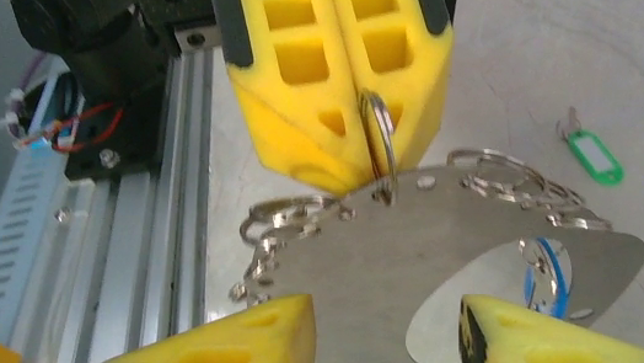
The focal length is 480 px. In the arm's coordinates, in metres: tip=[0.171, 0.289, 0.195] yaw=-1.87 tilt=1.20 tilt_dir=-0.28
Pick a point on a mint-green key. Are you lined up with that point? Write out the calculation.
Mint-green key: pixel (591, 156)
Where the gripper would land if lowered straight down: below the picture
Offset right in the picture ≈ 0.138 m
Offset up in the picture ≈ 0.182 m
Picture right, in the arm's axes = (cos(yaw), sin(yaw)) = (cos(-1.87), sin(-1.87)) = (-0.295, -0.956)
Picture up, in the arm's axes = (-sin(yaw), cos(yaw)) = (0.956, -0.295)
Move = offset right × picture right + offset up × picture up = 0.138 × (-0.295, -0.956) + 0.182 × (0.956, -0.295) = (0.133, -0.186) m
New position = tip + move = (0.171, 0.289) + (0.133, -0.186) = (0.304, 0.103) m
Length of the move = √(0.133² + (-0.186)²) = 0.229 m
Lined up (within 0.02 m)? 0.229 ≥ 0.02, so no
